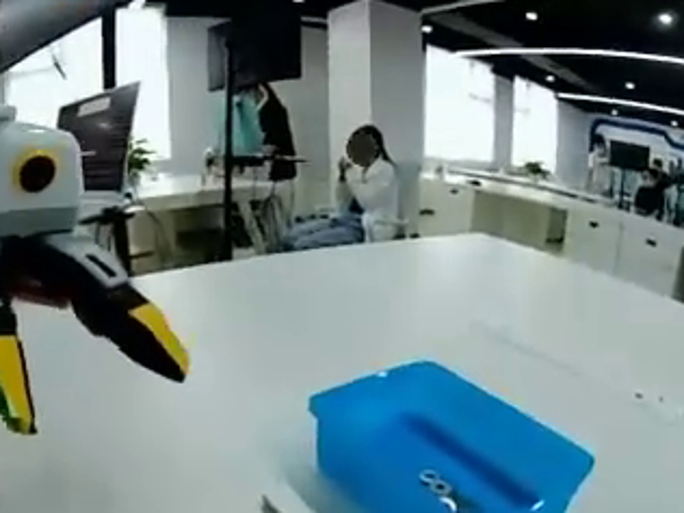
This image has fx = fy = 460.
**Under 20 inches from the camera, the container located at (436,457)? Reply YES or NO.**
YES.

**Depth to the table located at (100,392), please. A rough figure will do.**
Approx. 15 inches.

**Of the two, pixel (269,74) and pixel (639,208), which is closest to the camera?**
Pixel (269,74).

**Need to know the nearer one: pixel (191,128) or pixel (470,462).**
Pixel (470,462).

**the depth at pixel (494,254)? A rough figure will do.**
Approx. 42 inches.

